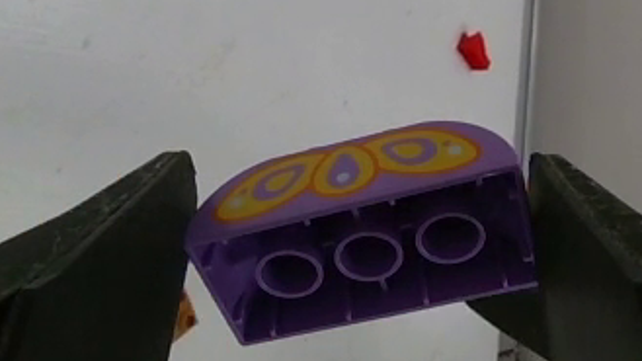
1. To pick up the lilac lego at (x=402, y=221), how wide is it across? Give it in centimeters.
3.5 cm.
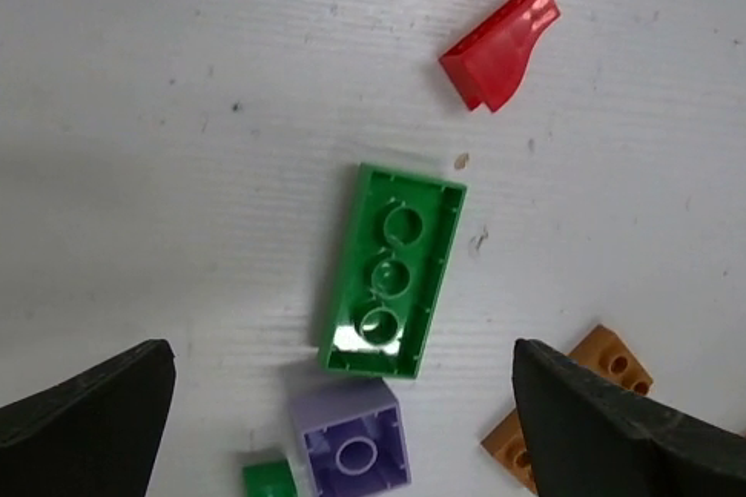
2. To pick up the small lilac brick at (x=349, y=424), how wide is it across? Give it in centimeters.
3.1 cm.
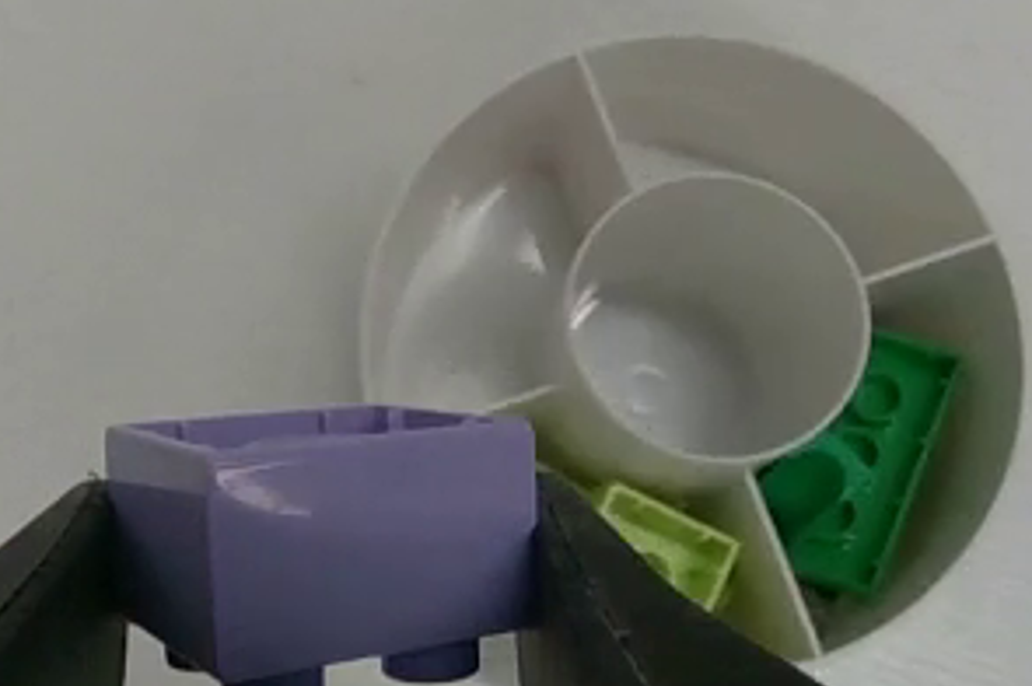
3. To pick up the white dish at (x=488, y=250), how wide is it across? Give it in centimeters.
10.8 cm.
